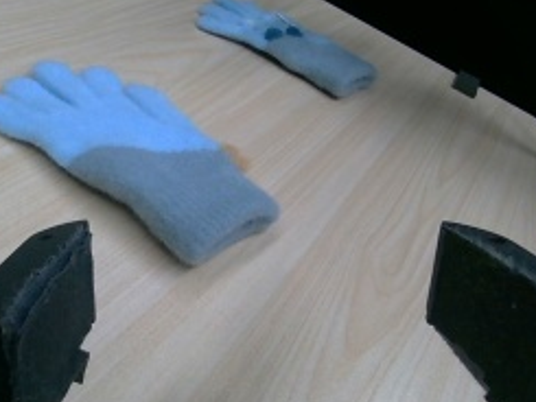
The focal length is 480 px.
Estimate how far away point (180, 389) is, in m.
0.148
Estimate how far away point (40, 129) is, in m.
0.197
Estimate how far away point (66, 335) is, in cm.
8.3
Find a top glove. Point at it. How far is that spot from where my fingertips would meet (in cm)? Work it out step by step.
Where the fingertips would meet: at (261, 252), depth ≈ 11.4 cm
Top glove: at (235, 18), depth ≈ 34.5 cm
Forward = object depth − fingertip depth = 34.5 − 11.4 = 23.1 cm
Right of the fingertips ≈ 0.1 cm
Down from the fingertips ≈ -15.5 cm
Straight-line distance = √(forward² + right² + down²) = √(23.1² + 0.1² + (-15.5)²) = 27.8 cm
